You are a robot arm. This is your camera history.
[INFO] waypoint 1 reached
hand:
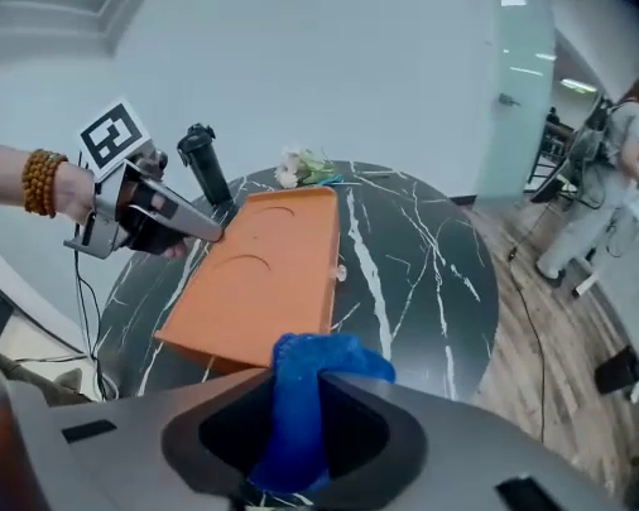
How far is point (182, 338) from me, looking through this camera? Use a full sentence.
Seen from the camera, point (182, 338) lies at a depth of 134 millimeters.

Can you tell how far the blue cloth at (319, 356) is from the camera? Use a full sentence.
In camera coordinates, the blue cloth at (319, 356) has a depth of 98 millimeters.

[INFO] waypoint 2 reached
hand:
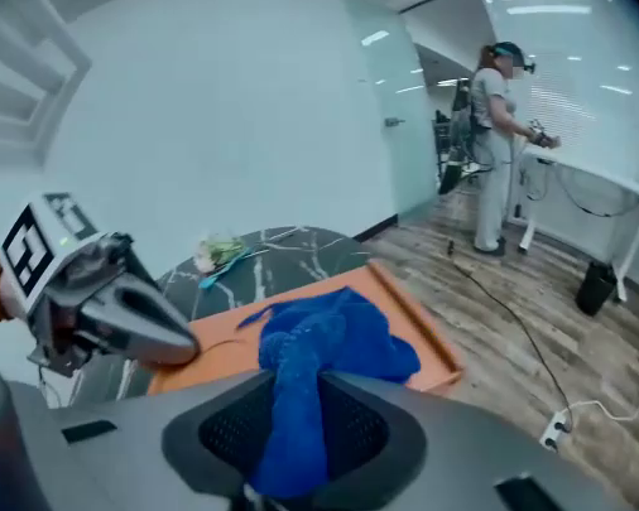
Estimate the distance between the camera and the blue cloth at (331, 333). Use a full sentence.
Looking through the camera, the blue cloth at (331, 333) is about 107 millimeters away.

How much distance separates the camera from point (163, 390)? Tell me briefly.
The distance between the lens and point (163, 390) is 113 millimeters.

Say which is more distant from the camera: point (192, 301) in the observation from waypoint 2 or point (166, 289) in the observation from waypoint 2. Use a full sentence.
Of the pair point (192, 301) in the observation from waypoint 2 and point (166, 289) in the observation from waypoint 2, the one farther out is point (166, 289) in the observation from waypoint 2.

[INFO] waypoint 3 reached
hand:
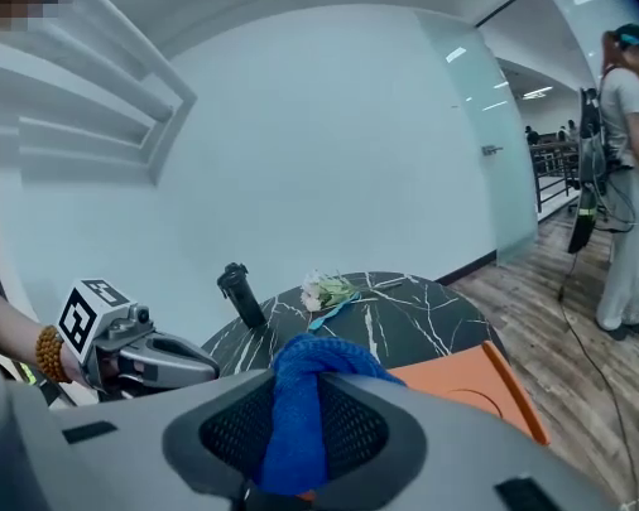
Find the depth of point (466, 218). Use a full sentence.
As far as I can tell, point (466, 218) is 1408 millimeters from the camera.

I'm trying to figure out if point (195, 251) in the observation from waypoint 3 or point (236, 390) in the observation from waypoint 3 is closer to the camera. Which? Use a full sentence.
From the camera's viewpoint, the closer of point (195, 251) in the observation from waypoint 3 and point (236, 390) in the observation from waypoint 3 is point (236, 390) in the observation from waypoint 3.

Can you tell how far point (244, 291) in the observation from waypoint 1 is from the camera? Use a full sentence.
The estimated depth of point (244, 291) in the observation from waypoint 1 from the camera is 168 millimeters.

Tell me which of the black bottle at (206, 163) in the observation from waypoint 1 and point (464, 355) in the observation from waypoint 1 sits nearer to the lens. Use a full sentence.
In the comparison between the black bottle at (206, 163) in the observation from waypoint 1 and point (464, 355) in the observation from waypoint 1, the closer to the camera is point (464, 355) in the observation from waypoint 1.

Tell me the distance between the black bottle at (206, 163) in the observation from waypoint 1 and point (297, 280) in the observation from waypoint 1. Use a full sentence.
The segment joining the black bottle at (206, 163) in the observation from waypoint 1 and point (297, 280) in the observation from waypoint 1 has a length of 462 millimeters.

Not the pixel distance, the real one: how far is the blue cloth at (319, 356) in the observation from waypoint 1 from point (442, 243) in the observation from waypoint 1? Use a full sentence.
The segment joining the blue cloth at (319, 356) in the observation from waypoint 1 and point (442, 243) in the observation from waypoint 1 has a length of 282 millimeters.

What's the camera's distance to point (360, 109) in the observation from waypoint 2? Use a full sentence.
Relative to the camera, point (360, 109) in the observation from waypoint 2 sits at a depth of 1403 millimeters.

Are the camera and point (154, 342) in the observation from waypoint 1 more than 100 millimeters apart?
Yes.

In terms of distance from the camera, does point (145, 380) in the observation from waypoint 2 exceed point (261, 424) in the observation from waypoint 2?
Yes.

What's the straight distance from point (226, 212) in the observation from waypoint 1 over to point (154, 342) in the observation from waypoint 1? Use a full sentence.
distance from point (226, 212) in the observation from waypoint 1 to point (154, 342) in the observation from waypoint 1 is roughly 344 millimeters

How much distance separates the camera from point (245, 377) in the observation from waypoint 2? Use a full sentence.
The z-distance from the camera to point (245, 377) in the observation from waypoint 2 is 81 millimeters.

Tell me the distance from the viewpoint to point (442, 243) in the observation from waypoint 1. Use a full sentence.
Looking through the camera, point (442, 243) in the observation from waypoint 1 is about 283 millimeters away.

